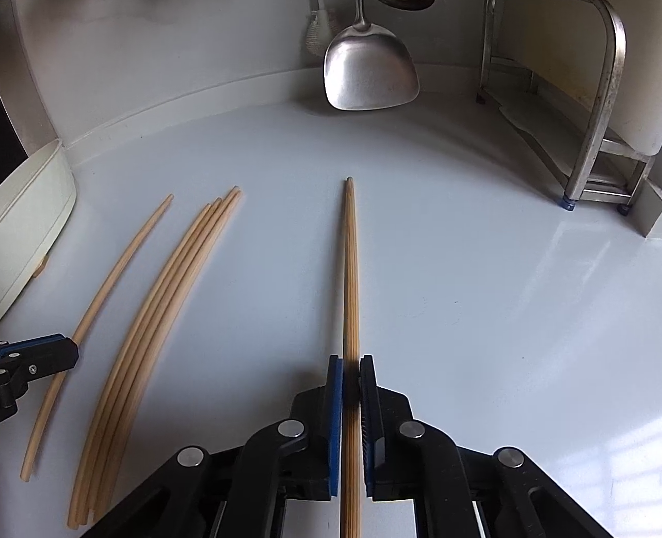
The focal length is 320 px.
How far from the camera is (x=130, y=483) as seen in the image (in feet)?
0.346

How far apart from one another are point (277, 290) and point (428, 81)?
0.333 m

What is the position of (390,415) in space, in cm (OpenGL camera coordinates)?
(1.7, -4.1, -8.2)

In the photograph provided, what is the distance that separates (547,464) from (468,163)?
22.2cm

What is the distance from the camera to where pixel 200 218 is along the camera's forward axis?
217mm

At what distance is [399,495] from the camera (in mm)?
61

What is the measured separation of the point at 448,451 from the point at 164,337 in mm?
155

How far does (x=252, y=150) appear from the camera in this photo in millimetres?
282

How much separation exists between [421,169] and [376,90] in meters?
0.117

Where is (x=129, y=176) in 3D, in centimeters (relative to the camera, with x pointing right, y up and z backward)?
(-23.4, 11.0, -30.3)

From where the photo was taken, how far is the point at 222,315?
16.4 cm

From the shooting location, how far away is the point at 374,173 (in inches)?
9.11

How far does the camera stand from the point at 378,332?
0.147 metres

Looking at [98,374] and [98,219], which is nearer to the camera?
[98,374]

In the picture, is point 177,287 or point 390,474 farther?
point 177,287

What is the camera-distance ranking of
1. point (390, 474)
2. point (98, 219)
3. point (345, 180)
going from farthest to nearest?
1. point (98, 219)
2. point (345, 180)
3. point (390, 474)

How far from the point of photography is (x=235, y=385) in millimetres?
137
